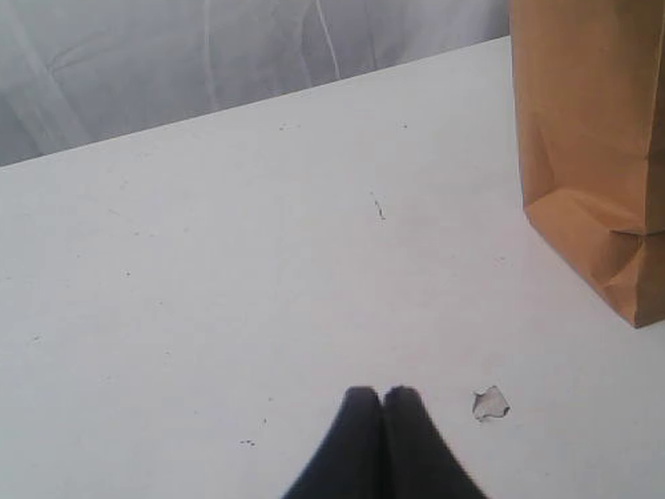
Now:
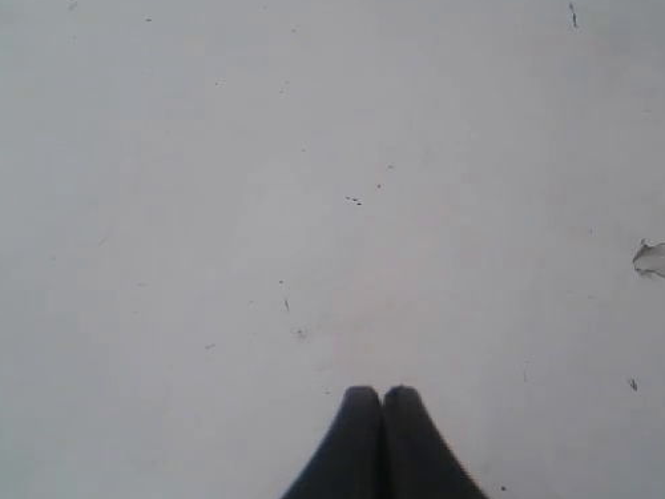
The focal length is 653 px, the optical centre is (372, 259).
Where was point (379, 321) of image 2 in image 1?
out of view
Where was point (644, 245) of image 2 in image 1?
[476, 395]
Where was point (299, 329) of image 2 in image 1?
out of view
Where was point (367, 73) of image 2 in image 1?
[231, 319]
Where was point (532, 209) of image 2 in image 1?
hidden
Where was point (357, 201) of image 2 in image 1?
[249, 440]
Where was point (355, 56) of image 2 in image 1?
[218, 306]
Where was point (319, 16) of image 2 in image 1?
[180, 280]
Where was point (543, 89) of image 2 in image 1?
[371, 284]
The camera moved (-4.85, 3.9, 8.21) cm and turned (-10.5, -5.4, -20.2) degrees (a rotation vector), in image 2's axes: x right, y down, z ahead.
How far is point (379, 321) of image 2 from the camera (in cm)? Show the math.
Match in image 1: out of view, so can't triangulate
Depth by eye ≈ 27.8 cm
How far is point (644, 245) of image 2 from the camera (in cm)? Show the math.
Match in image 1: (476, 395)
Lens distortion: small
With the camera's turn undone = (476, 395) rotated by (10.5, 5.4, 20.2) degrees = (503, 315)
Disparity in x = 503 − 644 = -141 px
Pixels from centre = 503 − 372 = 131 px
Depth = (focal length × move right − pixels from centre × move ahead) / disparity = (653 × (-4.85) − 131 × 8.21) / (-141) = (-3167.05 − 1075.51) / (-141) = -4242.56 / (-141) = 30.1 cm
